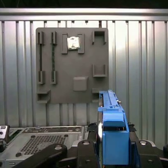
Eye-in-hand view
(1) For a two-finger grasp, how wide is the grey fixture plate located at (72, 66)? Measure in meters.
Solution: Best guess: 0.202 m.
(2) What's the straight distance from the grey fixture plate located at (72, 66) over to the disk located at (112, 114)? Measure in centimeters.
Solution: Close to 34.7 cm.
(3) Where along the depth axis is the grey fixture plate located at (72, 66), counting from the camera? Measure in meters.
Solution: Estimated at 0.468 m.
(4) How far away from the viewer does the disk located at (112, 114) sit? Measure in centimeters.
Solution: About 13.8 cm.
